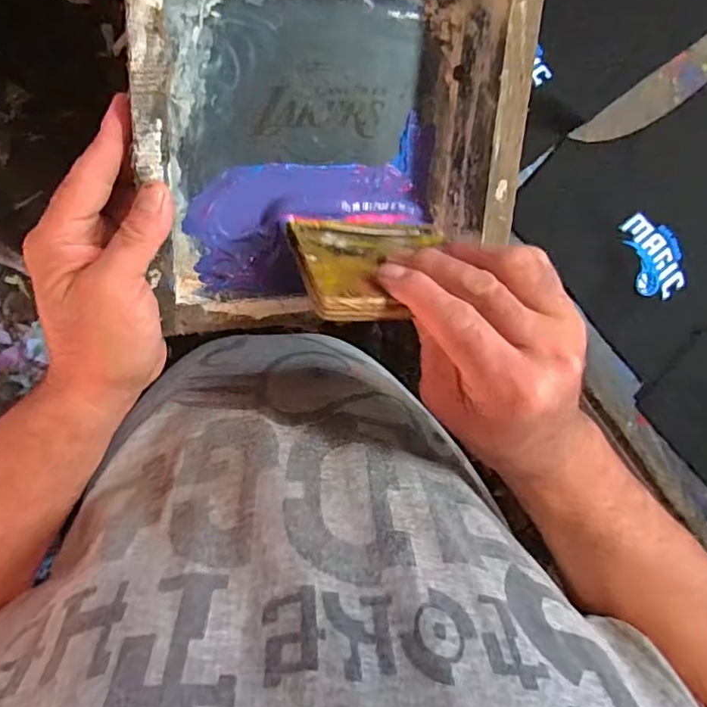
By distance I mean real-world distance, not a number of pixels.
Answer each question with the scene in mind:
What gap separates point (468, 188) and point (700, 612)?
28.7 centimetres

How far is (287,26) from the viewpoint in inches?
12.17

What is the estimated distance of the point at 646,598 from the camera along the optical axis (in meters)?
0.35

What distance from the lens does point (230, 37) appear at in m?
0.30

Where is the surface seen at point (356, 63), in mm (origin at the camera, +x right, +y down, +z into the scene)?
(2, -187, 334)

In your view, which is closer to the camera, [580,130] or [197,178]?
[197,178]

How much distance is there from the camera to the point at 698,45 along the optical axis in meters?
0.57

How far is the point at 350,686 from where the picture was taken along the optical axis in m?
0.23

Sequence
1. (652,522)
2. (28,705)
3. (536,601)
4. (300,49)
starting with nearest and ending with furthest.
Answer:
(28,705)
(536,601)
(300,49)
(652,522)

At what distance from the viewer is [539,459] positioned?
0.32 meters

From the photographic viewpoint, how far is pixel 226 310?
33.6 centimetres

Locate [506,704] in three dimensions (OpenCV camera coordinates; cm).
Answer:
(5.5, 13.0, 23.1)

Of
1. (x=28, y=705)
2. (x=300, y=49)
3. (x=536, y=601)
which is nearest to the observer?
(x=28, y=705)

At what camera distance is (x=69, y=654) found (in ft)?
0.77

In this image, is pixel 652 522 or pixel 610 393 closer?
pixel 652 522

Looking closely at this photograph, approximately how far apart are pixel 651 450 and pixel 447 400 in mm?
387

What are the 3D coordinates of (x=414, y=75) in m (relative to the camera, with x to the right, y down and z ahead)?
(0.040, -0.187, 0.351)

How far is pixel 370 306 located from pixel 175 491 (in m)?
0.16

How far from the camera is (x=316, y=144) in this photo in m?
0.35

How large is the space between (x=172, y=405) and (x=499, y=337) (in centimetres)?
22.5

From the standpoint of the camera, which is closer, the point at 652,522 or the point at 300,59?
the point at 300,59

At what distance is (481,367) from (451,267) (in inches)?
2.12

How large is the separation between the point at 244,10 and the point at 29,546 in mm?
340
